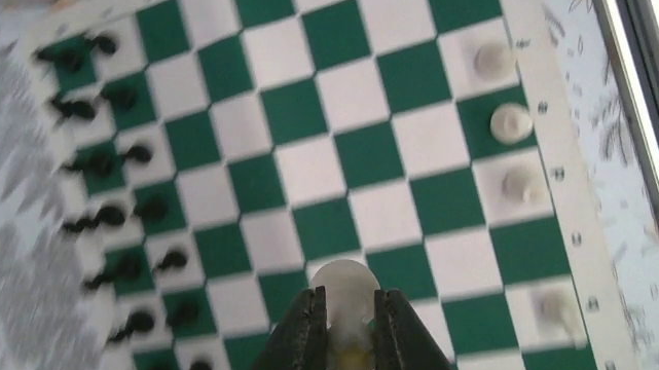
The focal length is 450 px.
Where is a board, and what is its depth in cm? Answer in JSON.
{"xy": [295, 110], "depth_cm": 27.2}
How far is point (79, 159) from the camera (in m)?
0.31
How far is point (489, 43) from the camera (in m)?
0.24
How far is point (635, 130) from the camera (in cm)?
23.9
